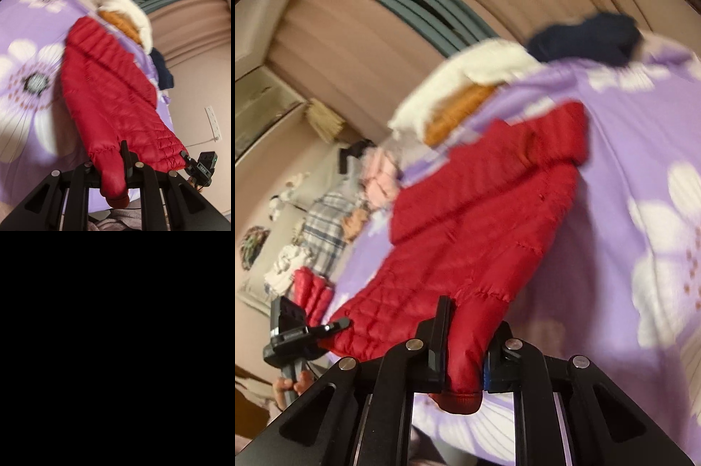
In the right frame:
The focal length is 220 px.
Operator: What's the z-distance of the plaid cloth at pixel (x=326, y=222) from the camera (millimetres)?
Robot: approx. 1023 mm
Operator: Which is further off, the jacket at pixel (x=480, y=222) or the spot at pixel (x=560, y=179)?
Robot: the jacket at pixel (x=480, y=222)
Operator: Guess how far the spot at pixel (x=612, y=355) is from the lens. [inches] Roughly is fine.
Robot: approx. 5 in
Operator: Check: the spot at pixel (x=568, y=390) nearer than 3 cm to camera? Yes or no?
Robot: no
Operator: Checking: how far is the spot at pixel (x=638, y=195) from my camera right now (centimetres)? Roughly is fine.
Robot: approx. 18 cm
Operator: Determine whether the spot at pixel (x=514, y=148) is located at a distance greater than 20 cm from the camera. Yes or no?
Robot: yes
